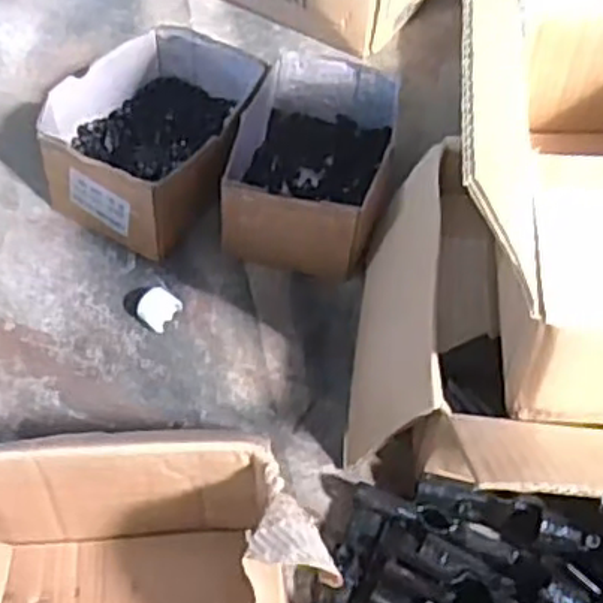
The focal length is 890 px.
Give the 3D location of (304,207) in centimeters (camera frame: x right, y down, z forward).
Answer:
(0.2, -8.4, 80.6)

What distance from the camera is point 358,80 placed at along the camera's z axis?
911mm

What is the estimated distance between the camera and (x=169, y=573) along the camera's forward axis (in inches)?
26.28

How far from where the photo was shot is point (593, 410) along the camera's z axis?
0.62m

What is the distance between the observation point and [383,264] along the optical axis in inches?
31.49

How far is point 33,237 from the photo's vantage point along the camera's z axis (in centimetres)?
87.8

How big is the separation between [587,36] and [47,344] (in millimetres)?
522

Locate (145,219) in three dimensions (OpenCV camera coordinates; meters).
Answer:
(-0.145, -0.076, 0.830)

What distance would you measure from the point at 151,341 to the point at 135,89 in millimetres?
295

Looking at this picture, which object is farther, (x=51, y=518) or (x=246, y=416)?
(x=246, y=416)

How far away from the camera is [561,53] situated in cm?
71.1

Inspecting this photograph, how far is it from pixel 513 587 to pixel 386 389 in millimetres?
178

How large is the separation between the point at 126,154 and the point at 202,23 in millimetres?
241

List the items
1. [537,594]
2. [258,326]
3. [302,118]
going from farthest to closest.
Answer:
[302,118] → [258,326] → [537,594]

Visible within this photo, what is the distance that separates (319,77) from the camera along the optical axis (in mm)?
920

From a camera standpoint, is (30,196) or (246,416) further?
(30,196)

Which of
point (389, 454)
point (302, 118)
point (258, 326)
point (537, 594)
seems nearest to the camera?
point (537, 594)

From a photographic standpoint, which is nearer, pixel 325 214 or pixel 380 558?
pixel 380 558

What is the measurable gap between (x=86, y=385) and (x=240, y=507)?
0.20 m

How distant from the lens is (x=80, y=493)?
2.046ft

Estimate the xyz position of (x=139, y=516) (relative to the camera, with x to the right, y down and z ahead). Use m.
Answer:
(-0.123, 0.163, 0.666)

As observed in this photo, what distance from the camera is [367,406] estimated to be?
2.459 ft

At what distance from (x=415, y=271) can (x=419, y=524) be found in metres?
0.20
